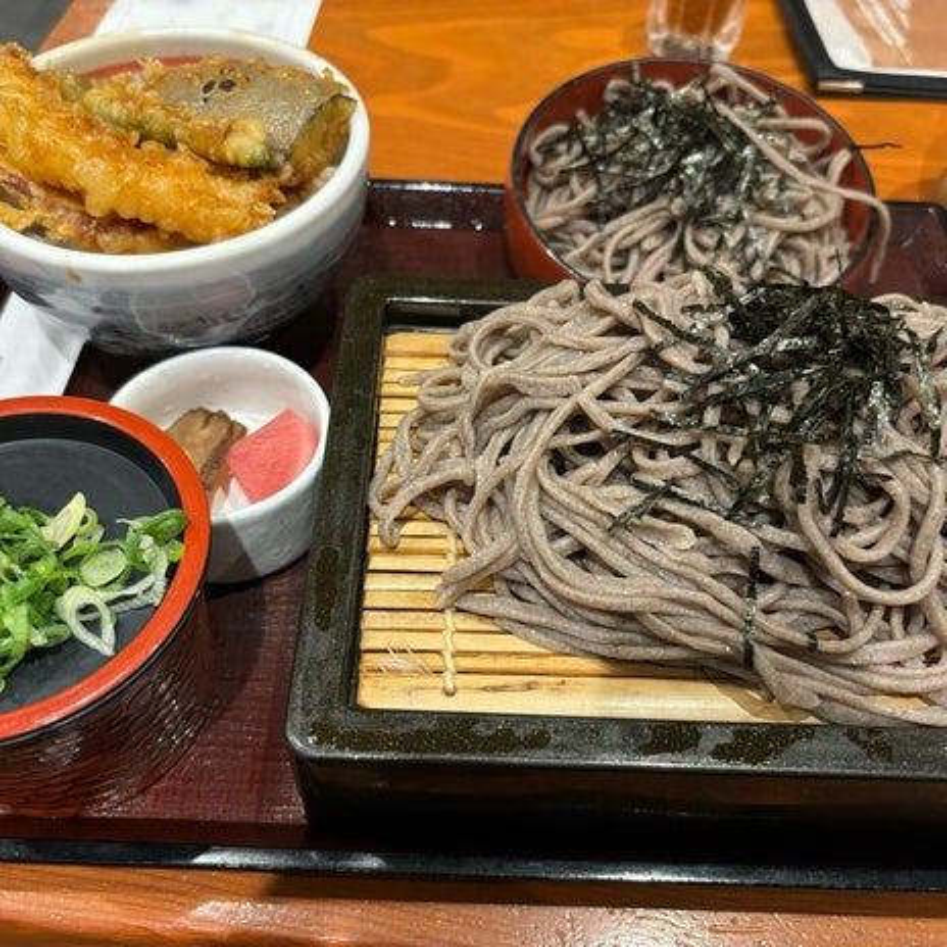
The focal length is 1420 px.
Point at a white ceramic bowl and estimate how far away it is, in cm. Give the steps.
Location: (252, 407)
Opposite edges: (207, 350), (284, 564)
Apparent size = √((284 - 207)² + (564 - 350)²) = 227 px
Physical size ≈ 7.4 cm
Distance = focal length × physical size / apparent size = 1420 × 7.4 / 227 = 46.3 cm
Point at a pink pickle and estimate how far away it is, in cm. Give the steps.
Location: (272, 456)
Opposite edges: (239, 484), (309, 425)
Apparent size = √((309 - 239)² + (484 - 425)²) = 92 px
Physical size ≈ 2.9 cm
Distance = focal length × physical size / apparent size = 1420 × 2.9 / 92 = 44.8 cm
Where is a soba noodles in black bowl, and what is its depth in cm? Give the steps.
Location: (690, 182)
Opposite edges: (511, 166), (874, 194)
Apparent size = √((874 - 511)² + (194 - 166)²) = 364 px
Physical size ≈ 13.5 cm
Distance = focal length × physical size / apparent size = 1420 × 13.5 / 364 = 52.7 cm
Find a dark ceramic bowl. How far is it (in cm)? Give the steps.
Location: (672, 72)
Opposite edges: (513, 162), (864, 162)
Apparent size = 864 - 513 = 351 px
Physical size ≈ 12.8 cm
Distance = focal length × physical size / apparent size = 1420 × 12.8 / 351 = 51.8 cm
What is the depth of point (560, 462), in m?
0.407
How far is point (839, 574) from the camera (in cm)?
37.3
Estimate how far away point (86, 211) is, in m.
0.444
